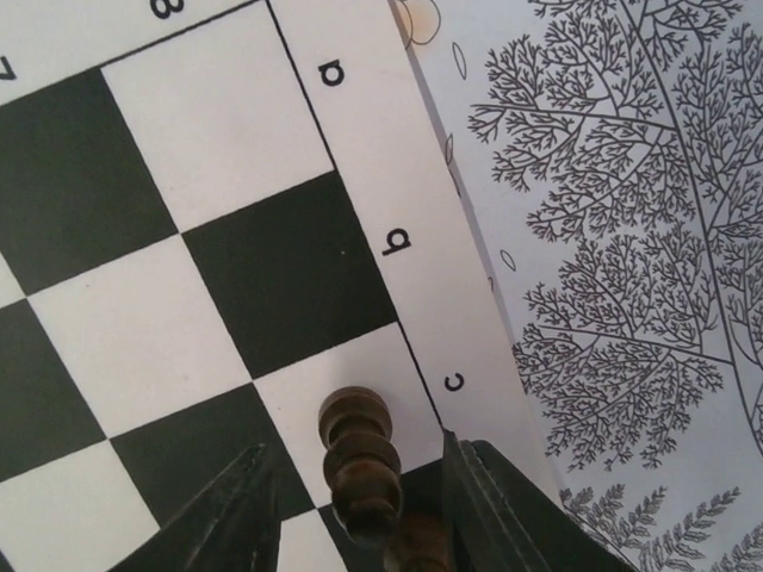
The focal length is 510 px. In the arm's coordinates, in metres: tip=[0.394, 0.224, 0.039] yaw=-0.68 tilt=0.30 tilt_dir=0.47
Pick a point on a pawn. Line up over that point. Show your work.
Pawn: at (361, 464)
Going straight down, the gripper lands at: (372, 472)
Offset right in the image ≈ -0.002 m
Offset up in the image ≈ 0.002 m
Image right, in the arm's axes = (cos(yaw), sin(yaw)) = (cos(-0.68), sin(-0.68)) = (0.778, -0.629)
Image up, in the arm's axes = (-sin(yaw), cos(yaw)) = (0.629, 0.778)
Move = offset right × image right + offset up × image up = -0.002 × (0.778, -0.629) + 0.002 × (0.629, 0.778) = (0.000, 0.003) m
New position = tip + move = (0.394, 0.224) + (0.000, 0.003) = (0.394, 0.227) m
Distance to move = √(0.000² + 0.003²) = 0.003 m
Lined up before the move (within 0.02 m)? 0.003 < 0.02, so yes
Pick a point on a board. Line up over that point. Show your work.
Board: at (165, 250)
Going straight down, the gripper lands at: (372, 472)
Offset right in the image ≈ -0.042 m
Offset up in the image ≈ 0.039 m
Image right, in the arm's axes = (cos(yaw), sin(yaw)) = (cos(-0.68), sin(-0.68)) = (0.778, -0.629)
Image up, in the arm's axes = (-sin(yaw), cos(yaw)) = (0.629, 0.778)
Move = offset right × image right + offset up × image up = -0.042 × (0.778, -0.629) + 0.039 × (0.629, 0.778) = (-0.008, 0.057) m
New position = tip + move = (0.394, 0.224) + (-0.008, 0.057) = (0.386, 0.281) m
Distance to move = √((-0.008)² + 0.057²) = 0.058 m
Lined up before the move (within 0.02 m)? 0.058 ≥ 0.02, so no
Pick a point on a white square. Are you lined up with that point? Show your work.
White square: at (221, 122)
Going straight down, the gripper lands at: (372, 472)
Offset right in the image ≈ -0.028 m
Offset up in the image ≈ 0.066 m
Image right, in the arm's axes = (cos(yaw), sin(yaw)) = (cos(-0.68), sin(-0.68)) = (0.778, -0.629)
Image up, in the arm's axes = (-sin(yaw), cos(yaw)) = (0.629, 0.778)
Move = offset right × image right + offset up × image up = -0.028 × (0.778, -0.629) + 0.066 × (0.629, 0.778) = (0.020, 0.069) m
New position = tip + move = (0.394, 0.224) + (0.020, 0.069) = (0.414, 0.293) m
Distance to move = √(0.020² + 0.069²) = 0.072 m
Lined up (within 0.02 m)? 0.072 ≥ 0.02, so no
